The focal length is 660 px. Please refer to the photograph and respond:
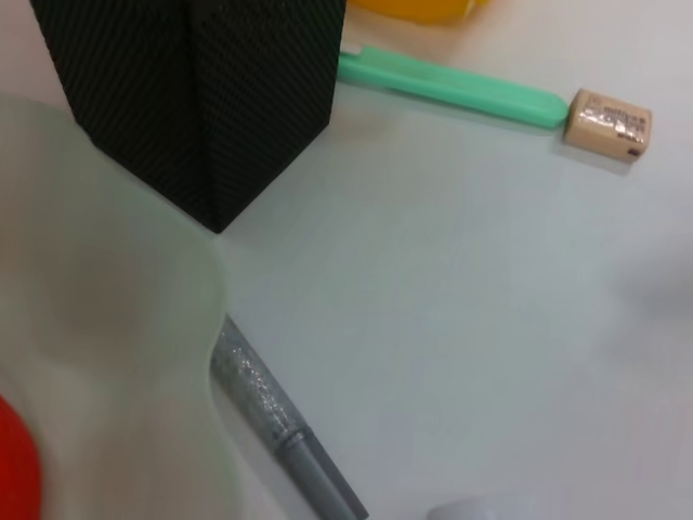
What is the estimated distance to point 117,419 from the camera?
21.0 cm

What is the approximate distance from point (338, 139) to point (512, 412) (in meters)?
0.128

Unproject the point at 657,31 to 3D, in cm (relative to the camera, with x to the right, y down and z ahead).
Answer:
(15.4, -11.1, 32.1)

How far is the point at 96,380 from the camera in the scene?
217mm

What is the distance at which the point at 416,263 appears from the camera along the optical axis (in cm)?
25.2

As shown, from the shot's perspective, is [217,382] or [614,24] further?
[614,24]

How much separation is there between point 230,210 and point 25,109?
7.3cm

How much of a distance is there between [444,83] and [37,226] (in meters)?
0.169

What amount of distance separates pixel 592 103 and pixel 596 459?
0.480ft

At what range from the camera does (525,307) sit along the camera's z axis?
0.248 metres

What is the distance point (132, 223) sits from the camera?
0.644ft

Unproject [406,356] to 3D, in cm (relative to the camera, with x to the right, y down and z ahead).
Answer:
(2.4, 3.4, 23.5)

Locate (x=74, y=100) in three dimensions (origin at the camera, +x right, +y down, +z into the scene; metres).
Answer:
(-0.090, -0.056, 0.227)

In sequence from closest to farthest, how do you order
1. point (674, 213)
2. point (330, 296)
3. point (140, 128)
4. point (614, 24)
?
point (140, 128), point (330, 296), point (674, 213), point (614, 24)

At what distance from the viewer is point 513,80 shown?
0.298m

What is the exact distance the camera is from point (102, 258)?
205mm

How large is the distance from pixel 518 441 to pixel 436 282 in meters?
0.063

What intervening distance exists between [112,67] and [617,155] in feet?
0.664

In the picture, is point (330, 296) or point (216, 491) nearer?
point (216, 491)

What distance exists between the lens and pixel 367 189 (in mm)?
265

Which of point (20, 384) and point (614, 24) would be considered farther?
point (614, 24)

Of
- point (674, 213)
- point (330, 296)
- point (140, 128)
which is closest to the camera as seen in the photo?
point (140, 128)

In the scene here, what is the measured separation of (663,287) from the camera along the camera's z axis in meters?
0.258
